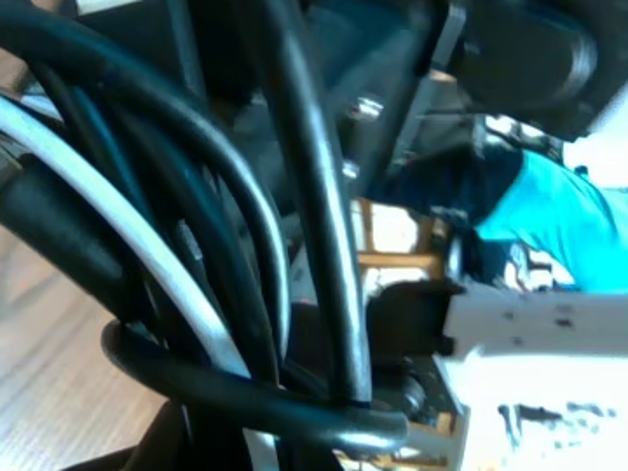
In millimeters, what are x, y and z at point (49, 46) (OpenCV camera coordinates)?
(-31, -22, 63)

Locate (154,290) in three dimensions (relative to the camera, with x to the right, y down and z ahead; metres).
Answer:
(-0.022, 0.007, 0.074)

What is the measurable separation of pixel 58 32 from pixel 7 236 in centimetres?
21.8

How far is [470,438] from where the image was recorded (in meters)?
1.589

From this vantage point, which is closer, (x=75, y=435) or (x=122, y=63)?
(x=122, y=63)

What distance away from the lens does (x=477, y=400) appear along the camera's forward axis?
14.31 inches

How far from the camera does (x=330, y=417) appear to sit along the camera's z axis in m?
0.073

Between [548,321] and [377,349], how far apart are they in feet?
0.329

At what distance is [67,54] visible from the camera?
0.063m

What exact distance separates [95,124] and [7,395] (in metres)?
0.236

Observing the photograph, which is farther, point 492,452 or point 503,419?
point 503,419

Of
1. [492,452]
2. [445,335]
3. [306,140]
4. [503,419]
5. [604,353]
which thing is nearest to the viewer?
[306,140]

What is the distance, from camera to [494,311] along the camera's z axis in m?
0.364

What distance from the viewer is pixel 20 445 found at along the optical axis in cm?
26.0

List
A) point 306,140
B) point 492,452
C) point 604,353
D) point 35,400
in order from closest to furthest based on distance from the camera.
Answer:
1. point 306,140
2. point 35,400
3. point 604,353
4. point 492,452

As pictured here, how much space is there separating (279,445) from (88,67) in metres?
0.058

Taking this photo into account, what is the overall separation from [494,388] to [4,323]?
0.277 meters

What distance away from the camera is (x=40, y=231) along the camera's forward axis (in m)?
0.069

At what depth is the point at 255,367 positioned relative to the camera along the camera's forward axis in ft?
0.262

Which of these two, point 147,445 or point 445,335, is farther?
point 445,335

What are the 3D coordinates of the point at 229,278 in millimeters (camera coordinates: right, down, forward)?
(-12, 6, 77)

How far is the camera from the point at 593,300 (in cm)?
34.9

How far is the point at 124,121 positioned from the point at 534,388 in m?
0.333
